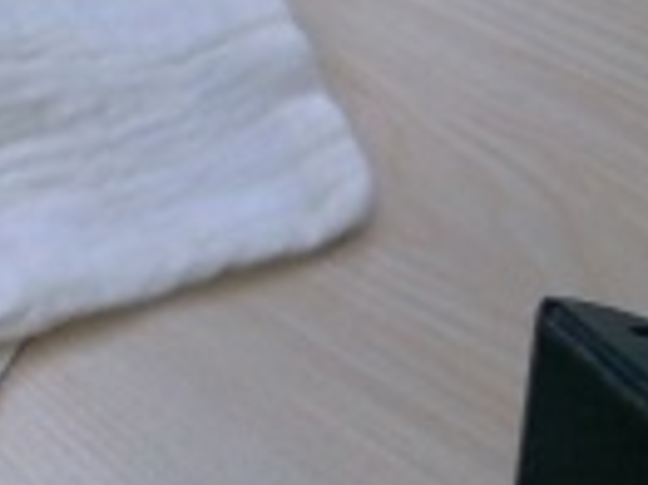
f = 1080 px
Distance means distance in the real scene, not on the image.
* **point-to-point distance the spot at <378, 170>–the spot at <170, 334>:** 0.058 meters
* **distance from camera to the spot at <378, 442>:** 0.185 meters
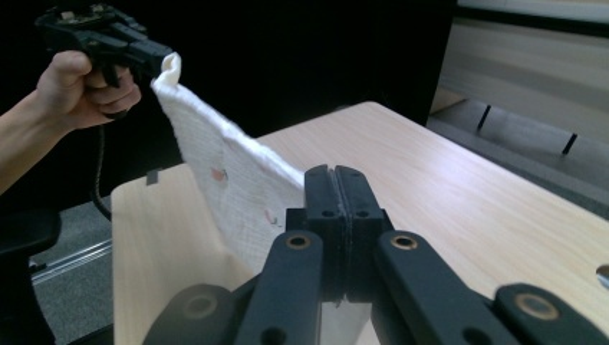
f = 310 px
* **point-to-point distance the spot at <569, 118>–the spot at <321, 216>:** 1.662 meters
* **distance from camera to the spot at <537, 91>:** 1.348 meters
